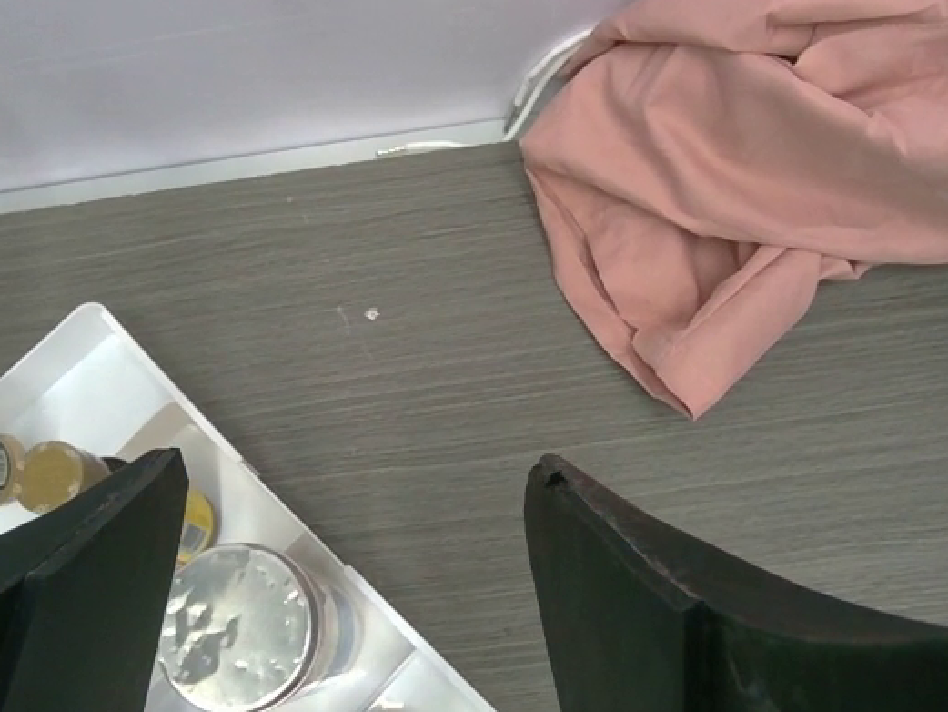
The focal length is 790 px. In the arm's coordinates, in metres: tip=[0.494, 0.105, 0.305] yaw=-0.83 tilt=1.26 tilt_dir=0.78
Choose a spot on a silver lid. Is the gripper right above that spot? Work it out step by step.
Silver lid: pixel (241, 612)
Going straight down, the gripper lands at: (421, 614)
Error right in the picture ≈ -0.055 m
Error up in the picture ≈ -0.012 m
Picture right, in the arm's axes = (cos(yaw), sin(yaw)) = (cos(-0.83), sin(-0.83)) = (0.675, -0.738)
Picture up, in the arm's axes = (-sin(yaw), cos(yaw)) = (0.738, 0.675)
Move = error right × picture right + error up × picture up = -0.055 × (0.675, -0.738) + (-0.012) × (0.738, 0.675) = (-0.046, 0.032) m
Goal = tip + move = (0.494, 0.105) + (-0.046, 0.032) = (0.448, 0.137) m
Length of the move = √((-0.046)² + 0.032²) = 0.056 m
Lined up (within 0.02 m)? 0.056 ≥ 0.02, so no
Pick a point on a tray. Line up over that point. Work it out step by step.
Tray: pixel (86, 394)
Going straight down, the gripper lands at: (421, 614)
Error right in the picture ≈ -0.195 m
Error up in the picture ≈ 0.127 m
Picture right, in the arm's axes = (cos(yaw), sin(yaw)) = (cos(-0.83), sin(-0.83)) = (0.675, -0.738)
Picture up, in the arm's axes = (-sin(yaw), cos(yaw)) = (0.738, 0.675)
Move = error right × picture right + error up × picture up = -0.195 × (0.675, -0.738) + 0.127 × (0.738, 0.675) = (-0.038, 0.230) m
Goal = tip + move = (0.494, 0.105) + (-0.038, 0.230) = (0.456, 0.335) m
Length of the move = √((-0.038)² + 0.230²) = 0.233 m
Lined up before moving (within 0.02 m)? 0.233 ≥ 0.02, so no
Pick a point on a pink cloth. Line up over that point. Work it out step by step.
Pink cloth: pixel (852, 102)
Going straight down, the gripper lands at: (421, 614)
Error right in the picture ≈ 0.203 m
Error up in the picture ≈ 0.202 m
Picture right, in the arm's axes = (cos(yaw), sin(yaw)) = (cos(-0.83), sin(-0.83)) = (0.675, -0.738)
Picture up, in the arm's axes = (-sin(yaw), cos(yaw)) = (0.738, 0.675)
Move = error right × picture right + error up × picture up = 0.203 × (0.675, -0.738) + 0.202 × (0.738, 0.675) = (0.286, -0.013) m
Goal = tip + move = (0.494, 0.105) + (0.286, -0.013) = (0.780, 0.092) m
Length of the move = √(0.286² + (-0.013)²) = 0.286 m
Lined up before moving (within 0.02 m)? 0.286 ≥ 0.02, so no
